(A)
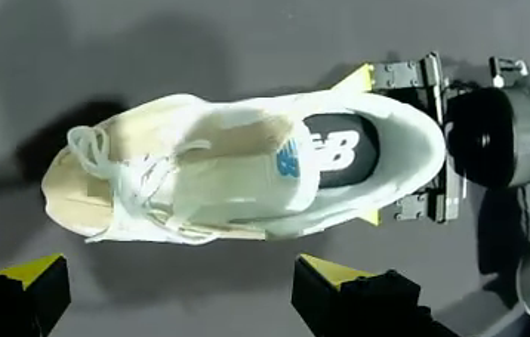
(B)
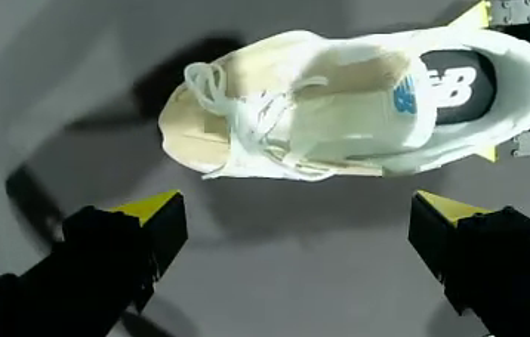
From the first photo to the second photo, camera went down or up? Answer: down
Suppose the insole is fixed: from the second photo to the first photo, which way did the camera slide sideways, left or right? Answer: right
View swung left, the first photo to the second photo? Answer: yes
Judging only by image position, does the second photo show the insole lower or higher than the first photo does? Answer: higher
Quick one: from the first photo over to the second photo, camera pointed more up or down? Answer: down
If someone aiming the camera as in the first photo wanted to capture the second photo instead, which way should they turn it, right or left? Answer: left
